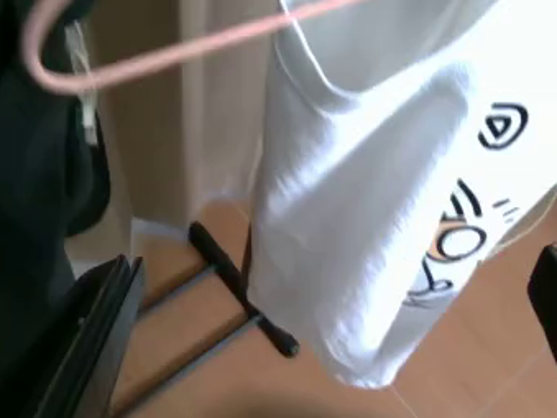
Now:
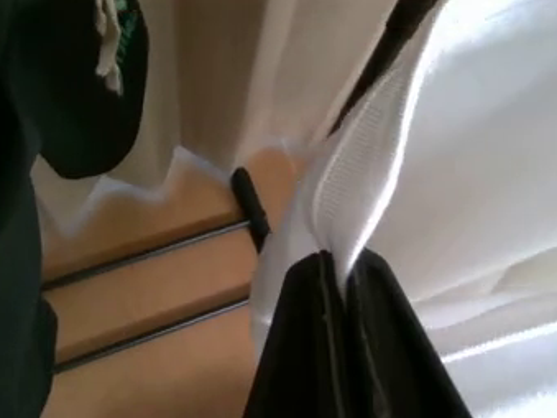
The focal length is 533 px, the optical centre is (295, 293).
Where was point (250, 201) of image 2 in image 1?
[210, 249]
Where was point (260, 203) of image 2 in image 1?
[220, 247]
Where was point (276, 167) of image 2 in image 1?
[225, 214]
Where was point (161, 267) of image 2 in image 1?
[149, 328]
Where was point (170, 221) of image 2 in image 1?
[144, 286]
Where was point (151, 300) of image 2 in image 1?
[148, 359]
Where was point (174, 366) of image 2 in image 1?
[186, 411]
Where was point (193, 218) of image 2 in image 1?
[164, 277]
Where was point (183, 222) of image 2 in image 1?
[156, 284]
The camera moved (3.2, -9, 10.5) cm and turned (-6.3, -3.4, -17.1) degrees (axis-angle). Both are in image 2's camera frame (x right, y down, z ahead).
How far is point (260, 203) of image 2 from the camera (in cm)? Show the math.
Same point in image 1: (220, 247)
Lens distortion: small
Without the rotation = (220, 247) rotated by (6.3, 3.4, 17.1) degrees = (276, 173)
Shift in y = 173 − 203 = -30 px
Pixels from centre = 173 − 293 = -120 px
Depth = (focal length × move down − pixels from centre × move ahead) ÷ shift = (533 × (-9) − (-120) × 10.5) ÷ (-30) = (-4797 − (-1260)) ÷ (-30) = -3537 ÷ (-30) = 117.9 cm
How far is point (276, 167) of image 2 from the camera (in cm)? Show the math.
Same point in image 1: (225, 214)
Lens distortion: small
Without the rotation = (225, 214) rotated by (6.3, 3.4, 17.1) degrees = (291, 141)
Shift in y = 141 − 167 = -26 px
Pixels from centre = 141 − 293 = -152 px
Depth = (focal length × move down − pixels from centre × move ahead) ÷ shift = (533 × (-9) − (-152) × 10.5) ÷ (-26) = (-4797 − (-1596)) ÷ (-26) = -3201 ÷ (-26) = 123.1 cm
